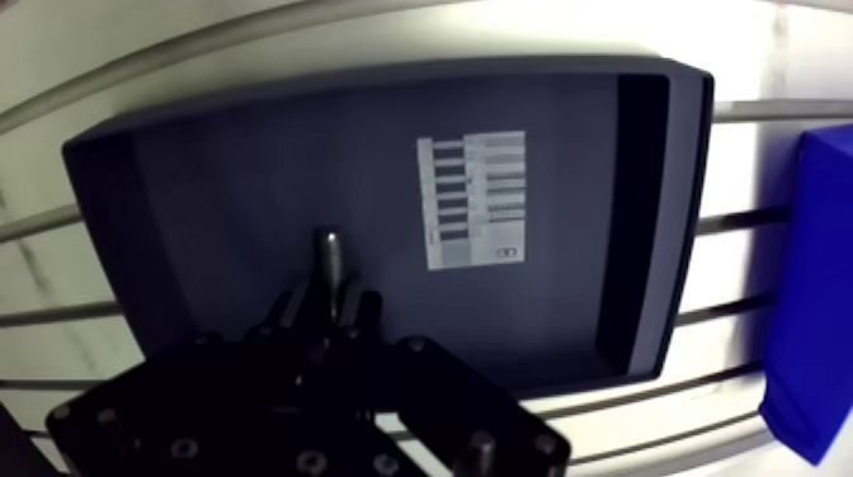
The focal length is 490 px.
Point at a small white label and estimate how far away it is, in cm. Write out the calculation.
Position in the image: (475, 166)
Endpoints: (421, 204), (525, 195)
Span in pixels = √((525 - 421)² + (204 - 195)²) = 104 px
Real span ≈ 3.6 cm
Depth = focal length · real span / span in pixels = 490 · 3.6 / 104 = 17.0 cm
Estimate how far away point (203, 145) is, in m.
0.15
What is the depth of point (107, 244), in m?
0.15
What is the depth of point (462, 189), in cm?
16.4
